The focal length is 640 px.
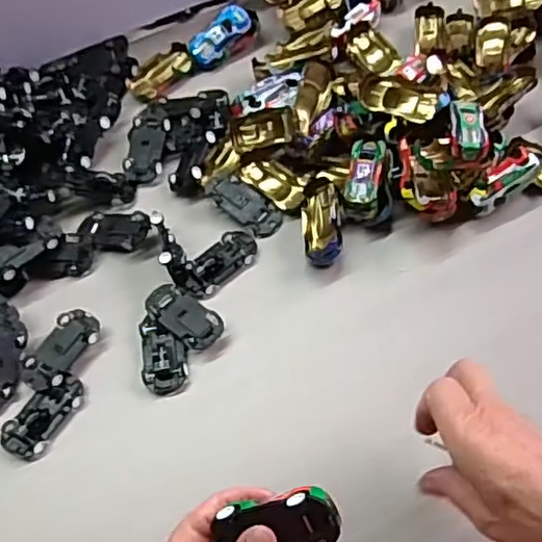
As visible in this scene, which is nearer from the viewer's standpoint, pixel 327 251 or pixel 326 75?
pixel 327 251

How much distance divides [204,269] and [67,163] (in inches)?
6.27

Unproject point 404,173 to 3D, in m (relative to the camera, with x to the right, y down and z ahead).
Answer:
(0.102, -0.074, 0.493)

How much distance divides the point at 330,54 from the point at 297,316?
0.814 ft

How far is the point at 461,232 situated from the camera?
0.500 metres

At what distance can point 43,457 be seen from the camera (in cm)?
45.8

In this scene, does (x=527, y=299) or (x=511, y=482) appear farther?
(x=527, y=299)

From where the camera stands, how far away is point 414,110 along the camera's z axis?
51.5cm

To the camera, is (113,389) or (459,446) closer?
(459,446)

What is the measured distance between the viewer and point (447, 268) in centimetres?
48.5

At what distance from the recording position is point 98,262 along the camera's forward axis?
54.2 cm

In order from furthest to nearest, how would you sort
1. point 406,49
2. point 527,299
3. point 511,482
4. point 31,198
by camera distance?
point 406,49, point 31,198, point 527,299, point 511,482

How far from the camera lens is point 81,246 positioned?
53.7 centimetres

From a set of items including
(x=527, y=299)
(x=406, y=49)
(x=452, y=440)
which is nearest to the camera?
(x=452, y=440)

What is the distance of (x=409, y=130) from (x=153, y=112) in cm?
21.7

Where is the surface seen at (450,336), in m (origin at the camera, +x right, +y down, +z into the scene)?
(0.134, 0.048, 0.463)

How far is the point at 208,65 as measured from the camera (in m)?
0.627

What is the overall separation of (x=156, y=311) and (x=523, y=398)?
279 mm

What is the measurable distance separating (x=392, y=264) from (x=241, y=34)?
0.272m

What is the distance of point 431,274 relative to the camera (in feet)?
1.585

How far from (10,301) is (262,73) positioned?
0.933ft

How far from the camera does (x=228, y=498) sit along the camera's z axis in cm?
32.1

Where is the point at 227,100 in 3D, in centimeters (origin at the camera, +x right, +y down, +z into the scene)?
(-3.5, -14.7, 60.0)
